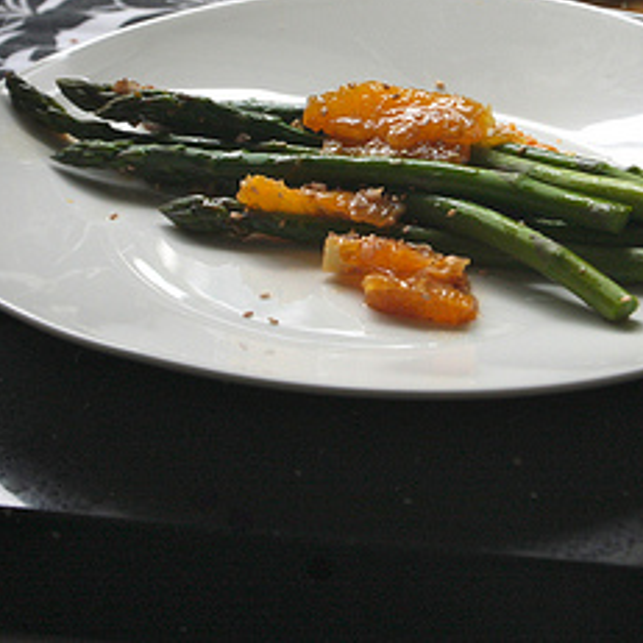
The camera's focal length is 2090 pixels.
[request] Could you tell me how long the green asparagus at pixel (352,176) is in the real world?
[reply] ~16.8 centimeters.
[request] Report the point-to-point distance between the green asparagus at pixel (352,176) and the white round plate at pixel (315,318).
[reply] ~5.8 centimeters.
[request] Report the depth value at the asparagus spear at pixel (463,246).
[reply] ~60.2 centimeters.
